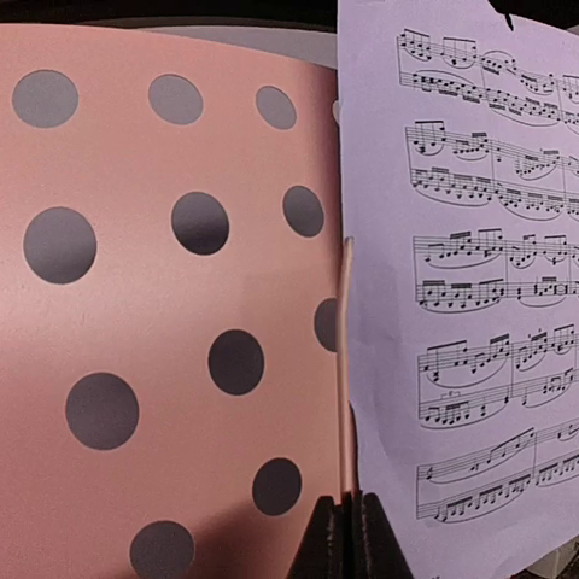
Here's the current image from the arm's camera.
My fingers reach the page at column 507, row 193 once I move 7.1 centimetres right, 5.7 centimetres up and 11.1 centimetres forward.
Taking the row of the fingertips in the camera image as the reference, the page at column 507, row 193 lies above it.
